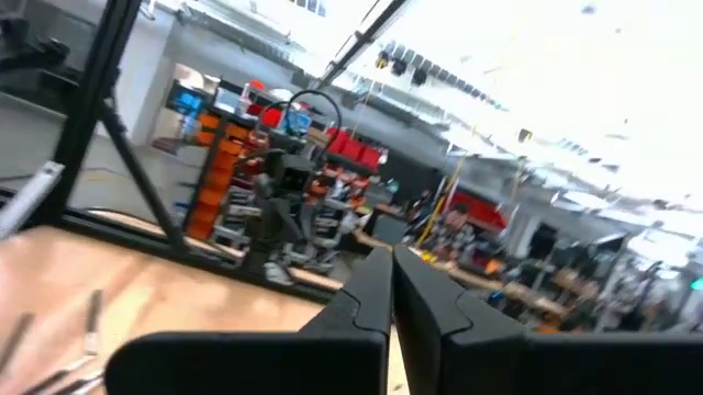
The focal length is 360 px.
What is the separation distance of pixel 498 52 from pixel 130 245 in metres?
3.891

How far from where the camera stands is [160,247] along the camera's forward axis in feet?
2.142

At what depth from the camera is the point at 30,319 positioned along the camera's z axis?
1.240 feet

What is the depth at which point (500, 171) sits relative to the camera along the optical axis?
4.916 metres

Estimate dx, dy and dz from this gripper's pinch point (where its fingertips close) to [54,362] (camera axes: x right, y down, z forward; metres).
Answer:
(-0.295, 0.137, 0.228)

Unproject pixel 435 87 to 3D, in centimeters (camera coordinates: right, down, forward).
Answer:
(105.2, -143.3, 453.1)

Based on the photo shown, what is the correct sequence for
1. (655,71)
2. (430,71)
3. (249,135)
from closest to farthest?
(249,135) < (655,71) < (430,71)

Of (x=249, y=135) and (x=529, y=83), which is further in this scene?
(x=529, y=83)

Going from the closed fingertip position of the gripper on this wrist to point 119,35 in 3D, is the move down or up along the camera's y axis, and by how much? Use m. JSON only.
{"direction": "up", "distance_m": 0.288}

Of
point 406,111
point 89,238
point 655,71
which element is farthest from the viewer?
point 406,111

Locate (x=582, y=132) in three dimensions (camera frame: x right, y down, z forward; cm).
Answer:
(279.8, -82.2, 430.6)

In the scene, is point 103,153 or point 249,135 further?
point 103,153

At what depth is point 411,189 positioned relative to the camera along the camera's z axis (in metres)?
4.793

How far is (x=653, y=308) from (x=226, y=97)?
231.93 inches

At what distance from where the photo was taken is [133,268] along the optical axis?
1.880 ft

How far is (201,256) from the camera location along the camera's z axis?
0.672 meters

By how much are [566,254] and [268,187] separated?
5377mm

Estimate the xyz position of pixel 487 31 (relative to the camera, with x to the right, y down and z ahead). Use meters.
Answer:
(1.310, -1.646, 3.457)

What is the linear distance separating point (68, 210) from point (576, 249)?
5.599m

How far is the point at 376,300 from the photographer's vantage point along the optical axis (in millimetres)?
70

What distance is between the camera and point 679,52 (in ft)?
9.367

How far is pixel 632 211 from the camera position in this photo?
15.941 feet

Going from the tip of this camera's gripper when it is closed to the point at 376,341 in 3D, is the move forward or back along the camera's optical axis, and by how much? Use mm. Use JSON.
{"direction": "back", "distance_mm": 74}

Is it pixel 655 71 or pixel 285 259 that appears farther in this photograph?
pixel 655 71

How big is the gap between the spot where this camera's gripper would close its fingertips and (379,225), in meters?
2.307

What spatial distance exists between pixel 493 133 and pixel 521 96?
751mm

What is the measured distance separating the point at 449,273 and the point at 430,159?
2.586 metres
